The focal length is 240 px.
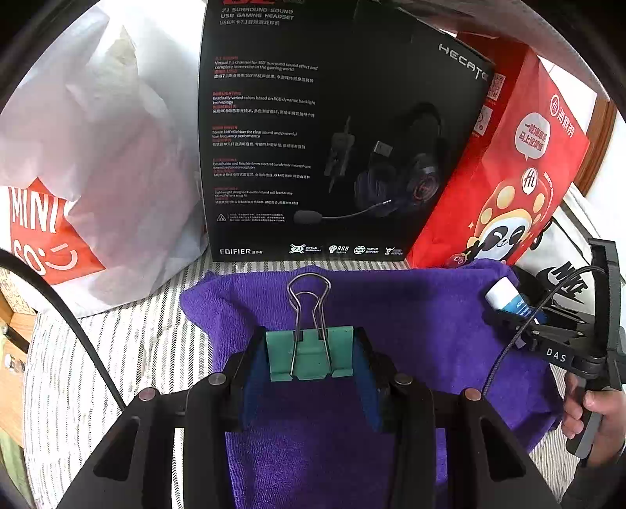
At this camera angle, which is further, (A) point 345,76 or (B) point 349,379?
(B) point 349,379

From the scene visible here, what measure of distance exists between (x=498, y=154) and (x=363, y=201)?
137 mm

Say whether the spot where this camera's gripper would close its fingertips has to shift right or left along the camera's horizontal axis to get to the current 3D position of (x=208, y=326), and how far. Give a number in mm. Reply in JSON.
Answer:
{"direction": "left", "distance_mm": 66}

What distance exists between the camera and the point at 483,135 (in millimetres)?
135

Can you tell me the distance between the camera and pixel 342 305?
0.632ft

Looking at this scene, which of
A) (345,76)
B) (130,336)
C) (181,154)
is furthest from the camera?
(130,336)

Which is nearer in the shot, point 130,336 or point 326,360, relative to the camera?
point 326,360

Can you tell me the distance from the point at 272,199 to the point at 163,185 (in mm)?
82

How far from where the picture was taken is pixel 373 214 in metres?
0.202

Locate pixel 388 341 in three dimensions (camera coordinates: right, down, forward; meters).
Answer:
(0.067, 0.059, 0.190)

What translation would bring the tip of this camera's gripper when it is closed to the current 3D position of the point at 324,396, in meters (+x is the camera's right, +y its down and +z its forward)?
(0.011, 0.053, 0.024)

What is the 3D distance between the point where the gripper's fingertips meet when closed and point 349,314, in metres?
0.072

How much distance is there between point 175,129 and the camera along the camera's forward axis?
4.48 inches

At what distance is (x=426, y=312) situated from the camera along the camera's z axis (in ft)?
0.701

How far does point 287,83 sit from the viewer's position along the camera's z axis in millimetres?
109

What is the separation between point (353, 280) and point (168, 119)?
0.578ft

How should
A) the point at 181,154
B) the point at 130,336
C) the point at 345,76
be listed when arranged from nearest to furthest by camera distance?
the point at 345,76, the point at 181,154, the point at 130,336

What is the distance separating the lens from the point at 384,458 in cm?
12.8

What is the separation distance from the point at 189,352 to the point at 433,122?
25.6 centimetres

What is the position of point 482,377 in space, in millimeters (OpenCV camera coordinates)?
(172, 105, 176)

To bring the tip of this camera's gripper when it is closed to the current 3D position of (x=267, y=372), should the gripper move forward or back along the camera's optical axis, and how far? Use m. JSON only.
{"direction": "back", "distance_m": 0.021}

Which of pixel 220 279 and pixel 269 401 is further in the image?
pixel 220 279

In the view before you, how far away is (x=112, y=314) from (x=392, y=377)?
22.7 cm

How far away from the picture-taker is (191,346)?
16.7 centimetres

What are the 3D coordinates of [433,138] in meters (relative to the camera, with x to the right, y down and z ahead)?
(0.096, -0.103, 0.146)

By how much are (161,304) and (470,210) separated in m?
0.299

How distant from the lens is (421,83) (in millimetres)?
111
